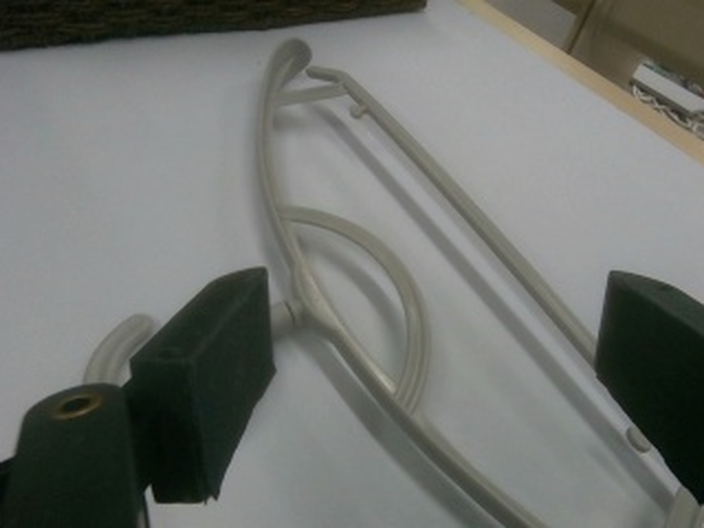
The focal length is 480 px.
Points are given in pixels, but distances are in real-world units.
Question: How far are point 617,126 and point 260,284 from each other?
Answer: around 39.6 centimetres

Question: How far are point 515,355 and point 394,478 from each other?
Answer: around 8.3 centimetres

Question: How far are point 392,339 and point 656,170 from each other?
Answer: around 27.3 centimetres

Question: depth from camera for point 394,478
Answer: around 17.5 centimetres

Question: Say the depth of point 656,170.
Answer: around 34.7 centimetres

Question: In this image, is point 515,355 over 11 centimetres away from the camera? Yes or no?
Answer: yes

